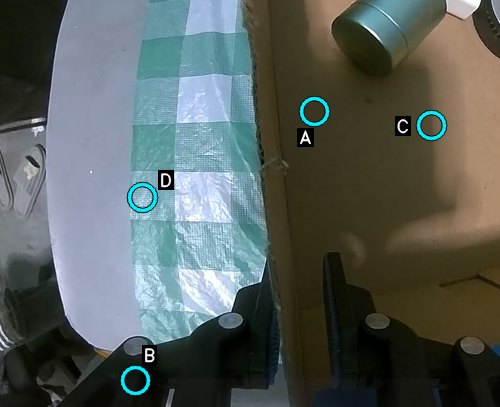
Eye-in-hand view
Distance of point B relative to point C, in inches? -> 7.7 inches
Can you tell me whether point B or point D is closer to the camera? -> point B
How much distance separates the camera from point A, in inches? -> 6.8 inches
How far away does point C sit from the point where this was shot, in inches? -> 6.5 inches
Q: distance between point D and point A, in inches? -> 4.7 inches
